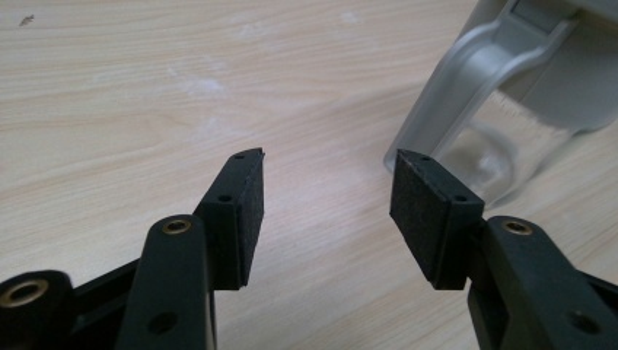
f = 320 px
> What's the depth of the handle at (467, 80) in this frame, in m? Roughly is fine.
0.12 meters
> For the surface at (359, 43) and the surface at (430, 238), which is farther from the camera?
the surface at (359, 43)
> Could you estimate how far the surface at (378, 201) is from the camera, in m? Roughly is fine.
0.18 meters
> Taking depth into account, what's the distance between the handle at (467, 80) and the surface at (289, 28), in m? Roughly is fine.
0.20 meters
